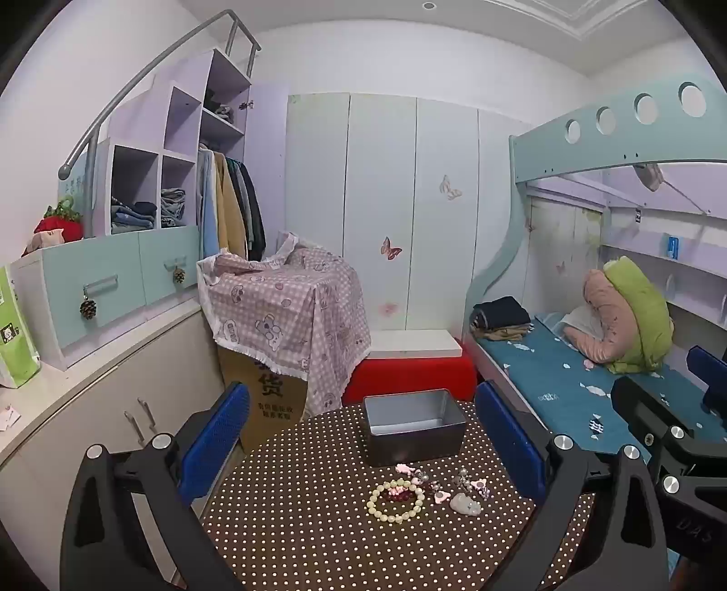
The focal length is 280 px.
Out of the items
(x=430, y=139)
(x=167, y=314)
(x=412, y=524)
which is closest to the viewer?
(x=412, y=524)

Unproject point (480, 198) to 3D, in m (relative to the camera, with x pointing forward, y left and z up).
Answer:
(1.534, -0.706, 0.649)

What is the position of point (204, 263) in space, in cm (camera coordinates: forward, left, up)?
(89.8, 58.6, 15.1)

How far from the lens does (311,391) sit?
0.872 m

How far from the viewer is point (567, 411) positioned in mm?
811

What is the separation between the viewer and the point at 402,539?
24.0 cm

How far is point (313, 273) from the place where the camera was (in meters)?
1.148

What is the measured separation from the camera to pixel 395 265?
5.436ft

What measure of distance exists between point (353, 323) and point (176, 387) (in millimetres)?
884

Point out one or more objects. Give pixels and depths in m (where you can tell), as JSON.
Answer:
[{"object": "pale stone pendant", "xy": [465, 503], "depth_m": 0.278}, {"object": "white board", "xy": [413, 344], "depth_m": 1.542}, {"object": "bed", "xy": [568, 378], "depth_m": 1.029}, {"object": "cabinet counter", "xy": [68, 378]}, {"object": "brown polka-dot table", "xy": [296, 523], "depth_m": 0.259}, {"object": "empty grey metal tin", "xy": [415, 425]}]

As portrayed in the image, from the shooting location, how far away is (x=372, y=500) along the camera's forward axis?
0.296 m

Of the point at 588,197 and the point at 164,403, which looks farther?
the point at 588,197

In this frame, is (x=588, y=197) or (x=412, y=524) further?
(x=588, y=197)

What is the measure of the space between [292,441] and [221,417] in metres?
0.384

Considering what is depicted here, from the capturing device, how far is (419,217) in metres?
1.576

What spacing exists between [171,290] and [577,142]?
175.9 centimetres

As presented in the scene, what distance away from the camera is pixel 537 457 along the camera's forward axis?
0.200ft

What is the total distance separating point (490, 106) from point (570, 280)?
1.338 metres
